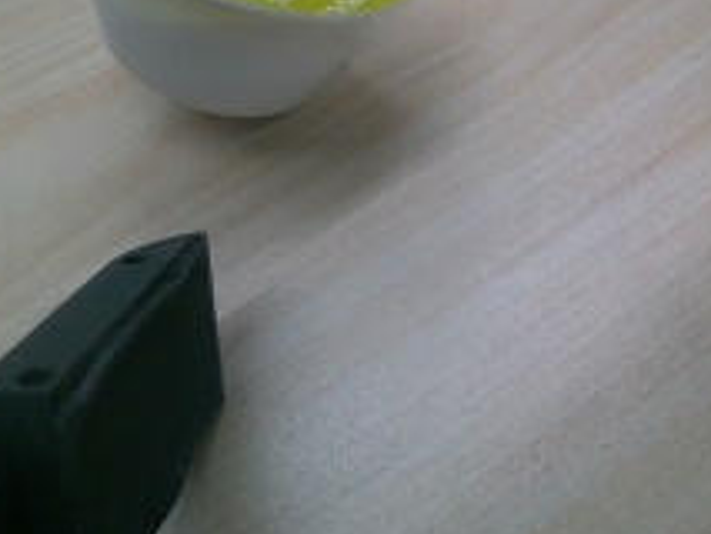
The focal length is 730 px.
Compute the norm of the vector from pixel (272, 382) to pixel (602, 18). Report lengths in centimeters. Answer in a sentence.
The Euclidean distance from pixel (272, 382) to pixel (602, 18) measures 9.1 centimeters.
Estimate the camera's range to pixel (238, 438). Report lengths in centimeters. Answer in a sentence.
Pixel (238, 438) sits 10.4 centimeters from the camera.
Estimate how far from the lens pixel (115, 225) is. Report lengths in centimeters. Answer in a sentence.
In camera coordinates, pixel (115, 225) has a depth of 12.1 centimeters.
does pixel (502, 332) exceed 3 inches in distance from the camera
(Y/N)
Y
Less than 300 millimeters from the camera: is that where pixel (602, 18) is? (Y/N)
Y
